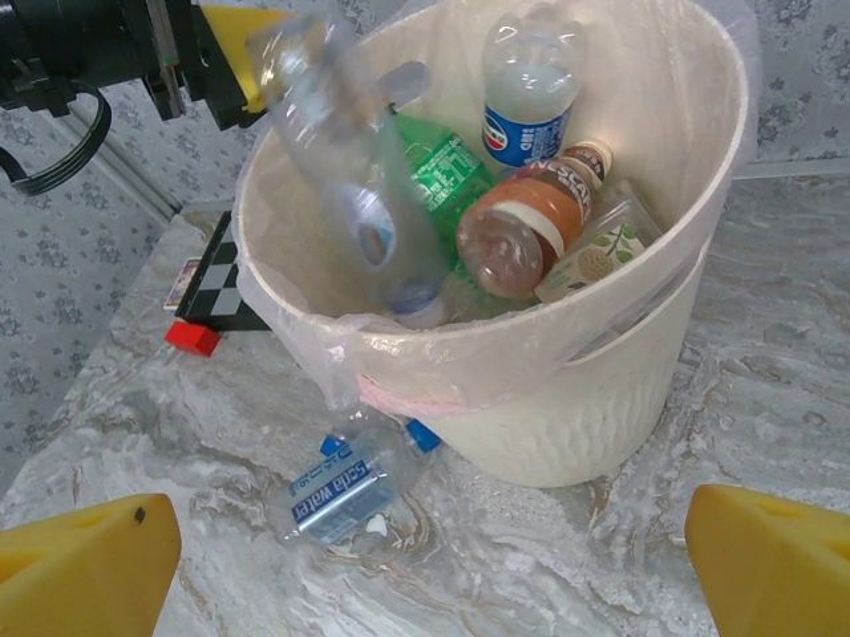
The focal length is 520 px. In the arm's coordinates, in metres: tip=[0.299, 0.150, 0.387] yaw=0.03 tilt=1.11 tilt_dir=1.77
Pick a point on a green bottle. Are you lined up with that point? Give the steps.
Green bottle: at (449, 175)
Where the gripper would land if it went straight down: below the picture
Offset right in the picture: about -0.025 m
Offset up in the picture: about 0.256 m
Picture right, in the arm's axes = (cos(yaw), sin(yaw)) = (cos(0.03), sin(0.03)) = (1.000, 0.030)
Picture up, in the arm's axes = (-sin(yaw), cos(yaw)) = (-0.030, 1.000)
Move = offset right * picture right + offset up * picture up = -0.025 * (1.000, 0.030) + 0.256 * (-0.030, 1.000) = (-0.033, 0.255) m
Goal = tip + move = (0.299, 0.150) + (-0.033, 0.255) = (0.266, 0.405) m
Length of the move = sqrt((-0.033)^2 + 0.255^2) = 0.257 m
Lined up (within 0.02 m)? 0.257 >= 0.02, so no
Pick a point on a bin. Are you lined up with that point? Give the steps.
Bin: at (545, 417)
Where the gripper would land if it went straight down: below the picture
Offset right in the picture: about 0.006 m
Offset up in the picture: about 0.096 m
Picture right, in the arm's axes = (cos(yaw), sin(yaw)) = (cos(0.03), sin(0.03)) = (1.000, 0.030)
Picture up, in the arm's axes = (-sin(yaw), cos(yaw)) = (-0.030, 1.000)
Move = offset right * picture right + offset up * picture up = 0.006 * (1.000, 0.030) + 0.096 * (-0.030, 1.000) = (0.003, 0.096) m
Goal = tip + move = (0.299, 0.150) + (0.003, 0.096) = (0.302, 0.246) m
Length of the move = sqrt(0.003^2 + 0.096^2) = 0.096 m
Lined up (within 0.02 m)? 0.096 >= 0.02, so no
